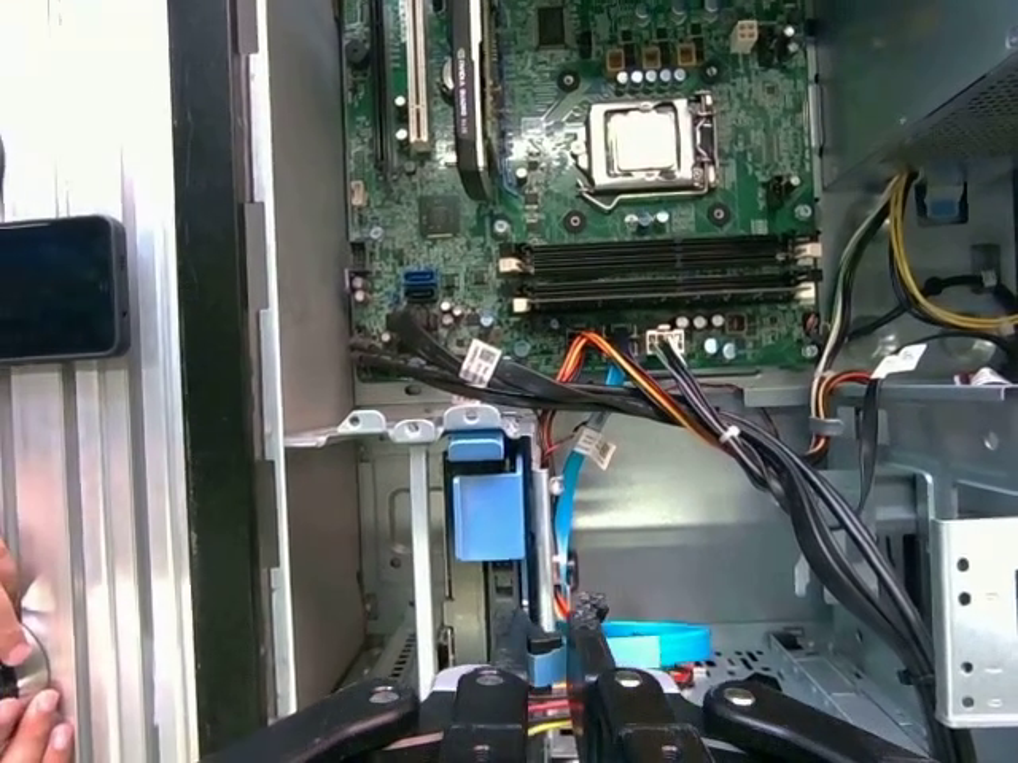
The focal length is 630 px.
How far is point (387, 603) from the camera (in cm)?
34.9
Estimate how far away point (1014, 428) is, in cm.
19.6
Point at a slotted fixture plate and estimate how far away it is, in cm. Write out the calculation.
Location: (974, 560)
Edges: (974, 520), (974, 727)
Size in pixels = 727 - 520 = 207 px
True size ≈ 6.0 cm
Depth = focal length × true size / size in pixels = 630 × 6.0 / 207 = 18.3 cm
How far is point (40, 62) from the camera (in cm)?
36.1
